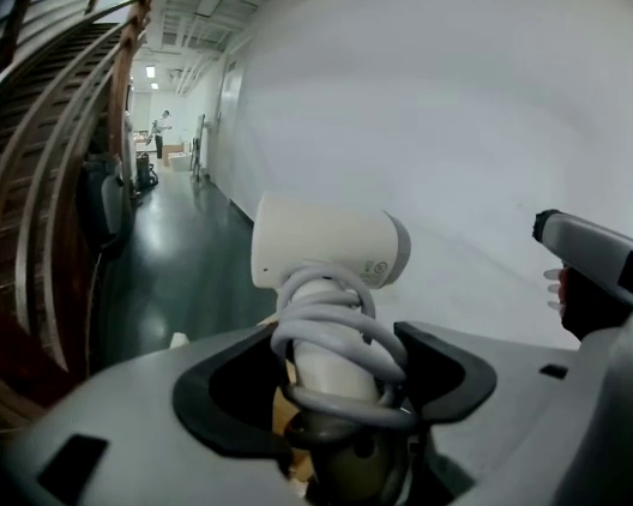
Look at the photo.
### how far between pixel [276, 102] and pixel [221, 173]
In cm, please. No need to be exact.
167 centimetres

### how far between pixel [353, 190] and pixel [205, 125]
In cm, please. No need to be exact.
352 centimetres

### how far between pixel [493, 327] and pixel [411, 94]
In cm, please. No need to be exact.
102 centimetres

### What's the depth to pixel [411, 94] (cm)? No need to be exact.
52 centimetres

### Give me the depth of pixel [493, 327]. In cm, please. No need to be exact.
48 centimetres

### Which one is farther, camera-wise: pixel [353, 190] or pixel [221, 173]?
pixel [221, 173]

